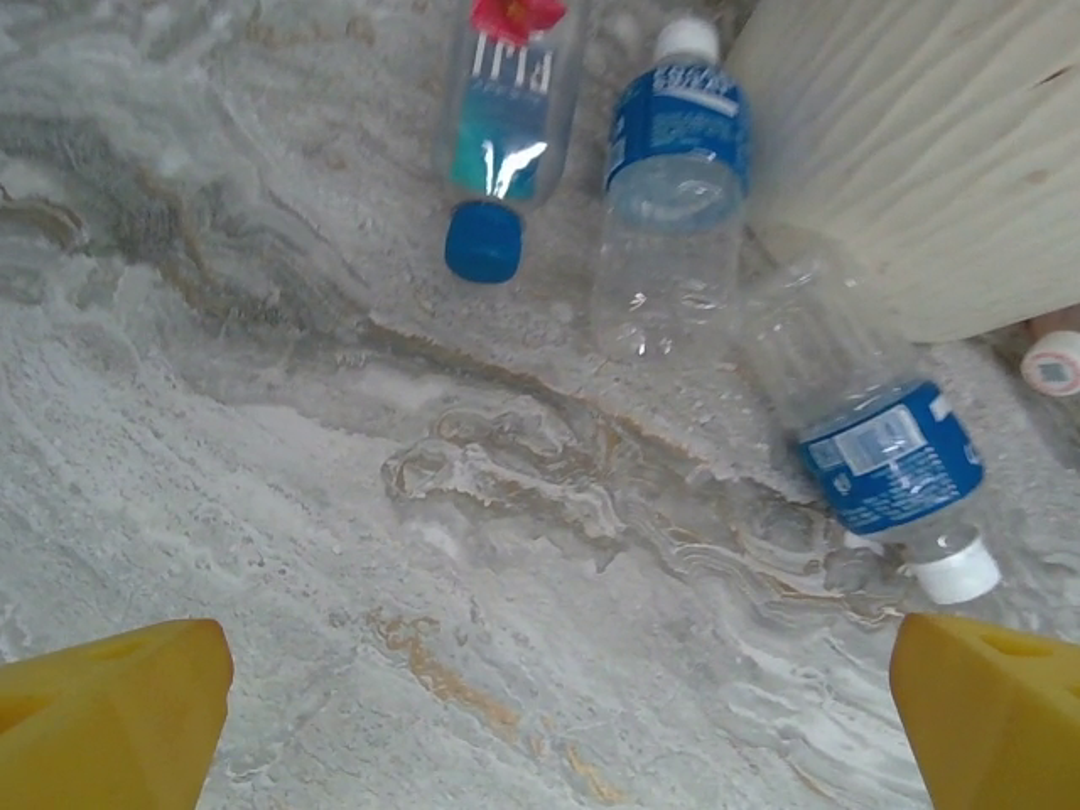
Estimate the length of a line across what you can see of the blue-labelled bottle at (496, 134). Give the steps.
True span ~ 5.3 cm
Edges: (439, 125), (567, 147)
Apparent span = sqrt((567 - 439)**2 + (147 - 125)**2) = 130 px
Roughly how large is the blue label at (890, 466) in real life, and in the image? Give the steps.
True span ~ 6.0 cm
Edges: (827, 498), (964, 430)
Apparent span = sqrt((964 - 827)**2 + (498 - 430)**2) = 153 px
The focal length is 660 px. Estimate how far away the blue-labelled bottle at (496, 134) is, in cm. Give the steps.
Distance from the camera = focal length * true span / apparent span = 660 * 5.3 / 130 = 26.9 cm
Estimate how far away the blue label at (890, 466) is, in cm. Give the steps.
Distance from the camera = focal length * true span / apparent span = 660 * 6.0 / 153 = 25.9 cm
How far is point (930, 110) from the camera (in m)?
0.230
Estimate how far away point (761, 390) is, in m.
0.321
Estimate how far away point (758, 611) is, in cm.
29.3
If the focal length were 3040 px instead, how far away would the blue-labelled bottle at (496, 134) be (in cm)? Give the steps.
Distance from the camera = focal length * true span / apparent span = 3040 * 5.3 / 130 = 123.9 cm
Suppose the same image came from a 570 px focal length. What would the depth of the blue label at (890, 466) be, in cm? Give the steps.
Distance from the camera = focal length * true span / apparent span = 570 * 6.0 / 153 = 22.4 cm
